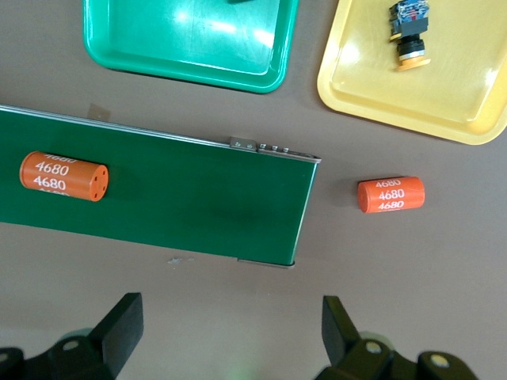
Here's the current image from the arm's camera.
State the gripper-frame displacement from the fingertips to the green tray at (231, 43). (Unit: millimetres) Reply in plain English.
=> To get to the green tray at (231, 43): 18 millimetres left, 223 millimetres up and 260 millimetres forward.
What is the projected distance from the fingertips to the yellow tray at (451, 98) along the approach direction in millimetres? Reply in plain English.
=> Still 274 millimetres.
Tell me if the yellow tray at (451, 98) is further right than the fingers.
=> Yep.
